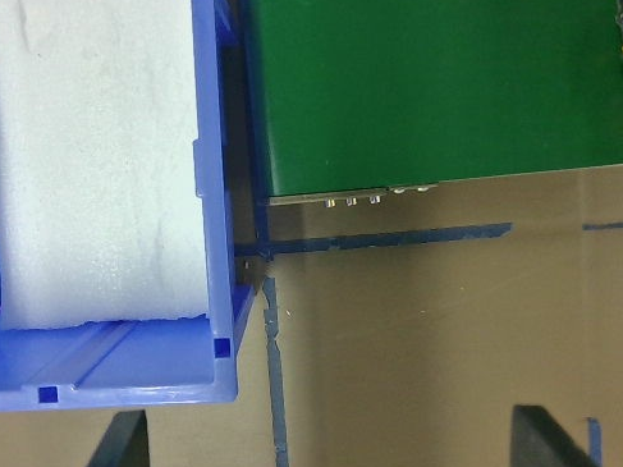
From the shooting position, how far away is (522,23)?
38.0 centimetres

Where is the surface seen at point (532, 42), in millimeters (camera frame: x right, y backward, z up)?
(141, -382, 122)

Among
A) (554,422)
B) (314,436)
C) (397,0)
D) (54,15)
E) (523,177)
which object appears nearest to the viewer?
(554,422)

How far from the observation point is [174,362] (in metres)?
0.367

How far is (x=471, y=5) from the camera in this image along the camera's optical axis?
1.241 ft

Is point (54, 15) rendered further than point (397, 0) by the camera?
Yes

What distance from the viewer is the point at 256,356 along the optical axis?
1.543 feet

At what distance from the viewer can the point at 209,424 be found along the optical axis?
481 millimetres

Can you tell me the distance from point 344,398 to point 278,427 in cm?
5.9

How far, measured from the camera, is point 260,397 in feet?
1.567

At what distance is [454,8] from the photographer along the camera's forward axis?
378 millimetres

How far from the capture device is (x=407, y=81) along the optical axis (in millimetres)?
384

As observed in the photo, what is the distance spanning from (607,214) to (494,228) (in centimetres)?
8.4

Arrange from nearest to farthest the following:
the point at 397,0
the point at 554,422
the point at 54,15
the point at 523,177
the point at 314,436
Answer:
the point at 554,422 < the point at 397,0 < the point at 54,15 < the point at 523,177 < the point at 314,436

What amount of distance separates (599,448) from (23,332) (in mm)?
456

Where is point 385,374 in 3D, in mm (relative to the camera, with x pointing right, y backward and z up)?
(58, -476, -110)

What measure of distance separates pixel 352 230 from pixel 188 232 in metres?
0.122

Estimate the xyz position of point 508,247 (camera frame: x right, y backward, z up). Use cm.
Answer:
(14.8, -45.7, -1.0)

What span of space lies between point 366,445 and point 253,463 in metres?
0.092

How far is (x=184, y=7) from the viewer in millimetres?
409

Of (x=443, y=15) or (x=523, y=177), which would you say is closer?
(x=443, y=15)

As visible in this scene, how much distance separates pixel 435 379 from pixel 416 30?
265mm

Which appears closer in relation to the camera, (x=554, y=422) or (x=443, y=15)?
(x=554, y=422)
